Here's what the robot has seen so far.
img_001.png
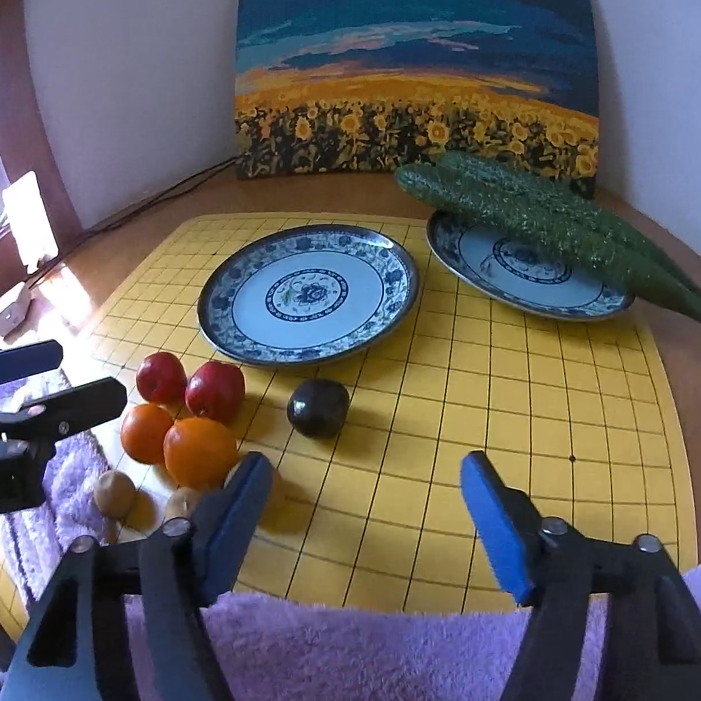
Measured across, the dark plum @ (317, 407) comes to 3cm.
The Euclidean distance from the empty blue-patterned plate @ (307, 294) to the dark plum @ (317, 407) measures 11cm.
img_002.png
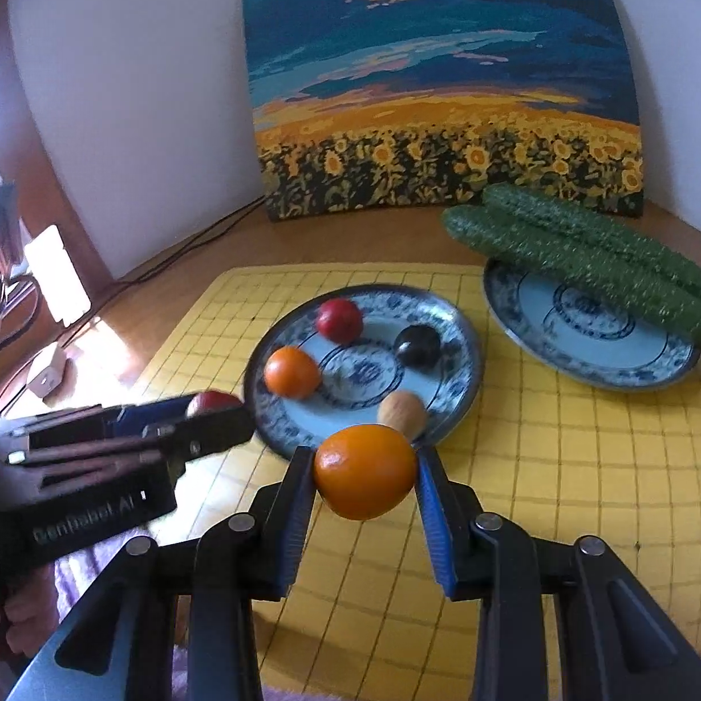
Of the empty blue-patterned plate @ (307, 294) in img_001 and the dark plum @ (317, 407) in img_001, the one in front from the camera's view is the dark plum.
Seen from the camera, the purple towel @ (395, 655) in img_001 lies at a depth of 9cm.
